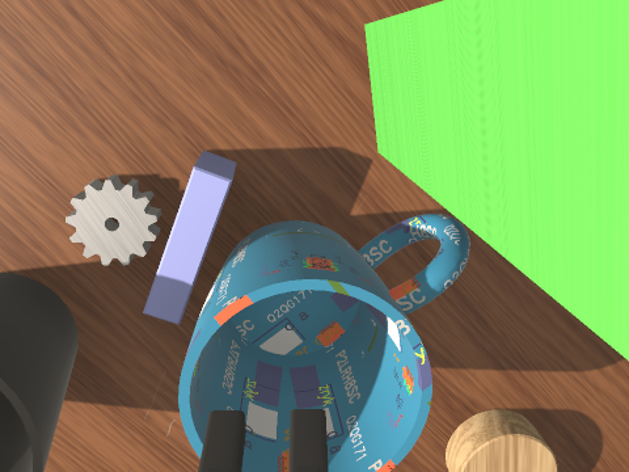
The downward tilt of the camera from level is 73 degrees.
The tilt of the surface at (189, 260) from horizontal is 0 degrees.
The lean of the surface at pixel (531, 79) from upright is 0 degrees.
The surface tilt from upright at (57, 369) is 9 degrees.
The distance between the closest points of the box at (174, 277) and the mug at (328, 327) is 6 millimeters.
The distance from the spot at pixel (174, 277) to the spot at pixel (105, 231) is 43 millimeters.
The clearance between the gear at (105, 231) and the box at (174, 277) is 6 millimeters.
